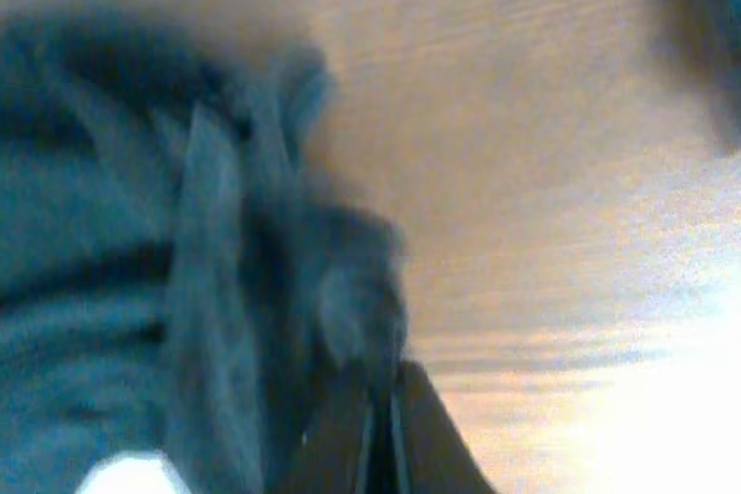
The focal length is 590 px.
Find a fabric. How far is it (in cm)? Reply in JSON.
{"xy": [53, 347], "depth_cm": 35.6}
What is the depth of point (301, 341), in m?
0.316
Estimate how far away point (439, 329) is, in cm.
30.4
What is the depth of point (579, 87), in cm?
29.3
